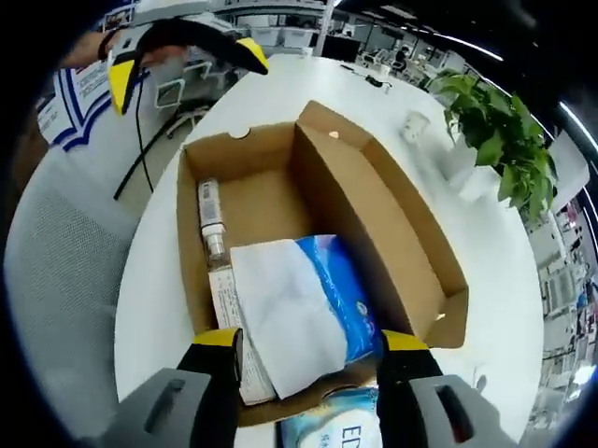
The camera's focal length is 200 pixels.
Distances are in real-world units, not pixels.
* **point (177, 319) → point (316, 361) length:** 16.4 cm
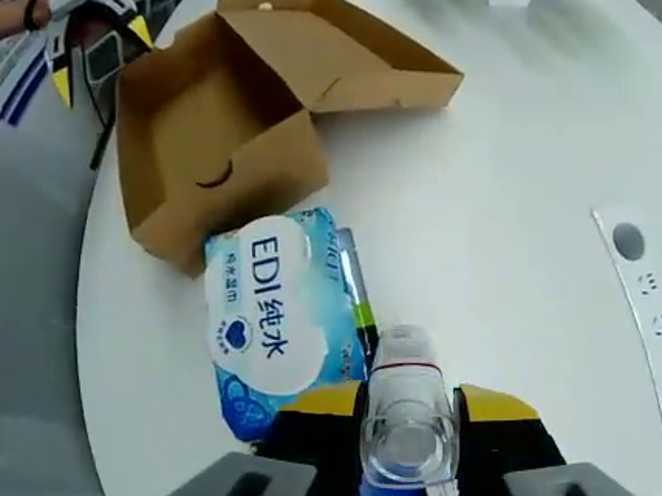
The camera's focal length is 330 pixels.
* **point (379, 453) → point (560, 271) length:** 22.1 cm
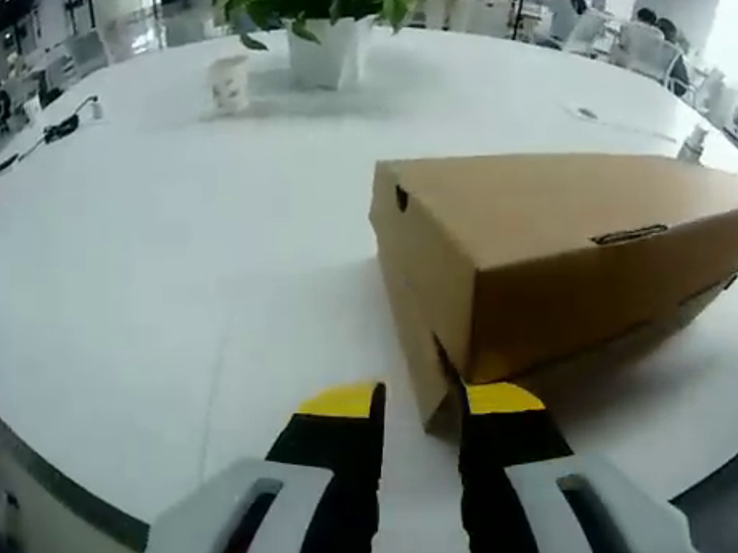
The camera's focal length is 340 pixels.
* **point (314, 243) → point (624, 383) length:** 28.2 cm
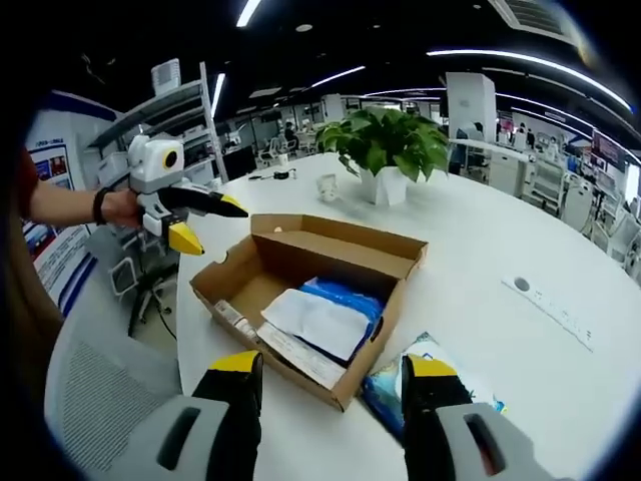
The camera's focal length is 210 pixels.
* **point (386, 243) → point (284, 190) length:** 62.8 cm
